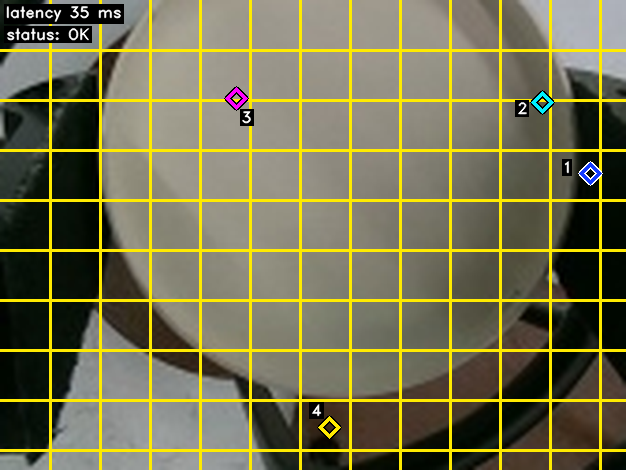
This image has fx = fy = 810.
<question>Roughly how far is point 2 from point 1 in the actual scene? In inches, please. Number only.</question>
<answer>0.4</answer>
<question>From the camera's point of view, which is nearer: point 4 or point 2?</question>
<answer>point 2</answer>
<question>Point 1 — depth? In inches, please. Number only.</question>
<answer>3.9</answer>
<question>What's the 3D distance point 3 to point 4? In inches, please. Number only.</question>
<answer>5.8</answer>
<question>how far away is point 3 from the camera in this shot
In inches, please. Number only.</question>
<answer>3.9</answer>
